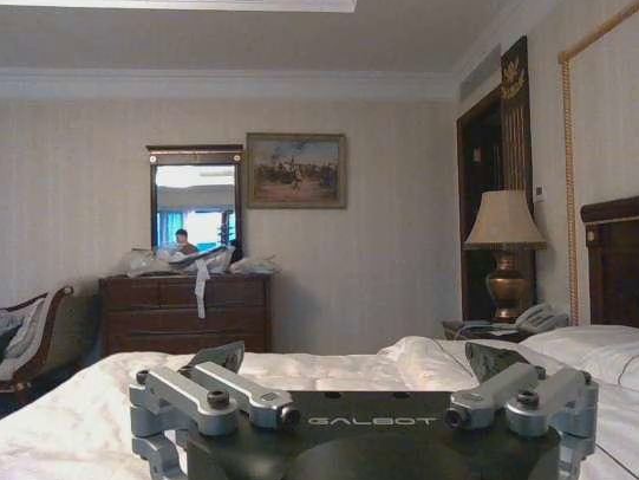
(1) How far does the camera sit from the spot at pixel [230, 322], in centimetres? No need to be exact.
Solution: approximately 324 cm
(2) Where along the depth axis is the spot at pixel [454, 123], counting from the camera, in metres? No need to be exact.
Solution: approximately 3.91 m
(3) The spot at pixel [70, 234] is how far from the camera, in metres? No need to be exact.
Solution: approximately 3.67 m
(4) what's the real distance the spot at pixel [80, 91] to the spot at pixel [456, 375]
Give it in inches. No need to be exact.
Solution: approximately 145 in
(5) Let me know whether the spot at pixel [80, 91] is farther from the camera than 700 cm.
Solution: no
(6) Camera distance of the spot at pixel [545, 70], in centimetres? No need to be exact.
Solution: approximately 251 cm
